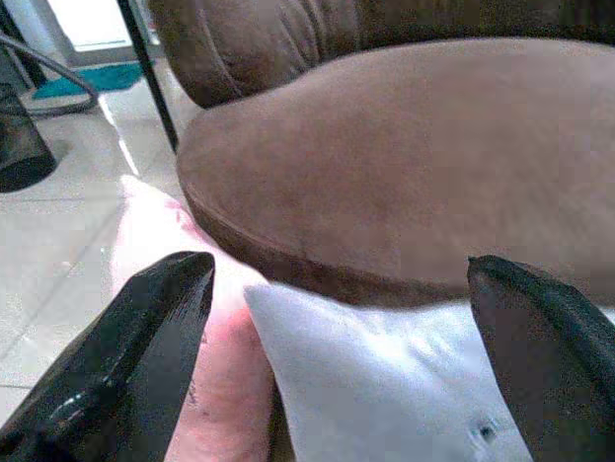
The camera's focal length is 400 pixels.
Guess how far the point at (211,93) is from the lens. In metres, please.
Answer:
0.570m
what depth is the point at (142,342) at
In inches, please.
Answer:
2.5in
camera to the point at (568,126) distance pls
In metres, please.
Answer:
0.372m
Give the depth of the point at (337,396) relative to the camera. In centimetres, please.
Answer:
26.7cm
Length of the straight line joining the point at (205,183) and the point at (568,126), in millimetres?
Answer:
371mm
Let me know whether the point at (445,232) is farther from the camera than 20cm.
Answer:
yep
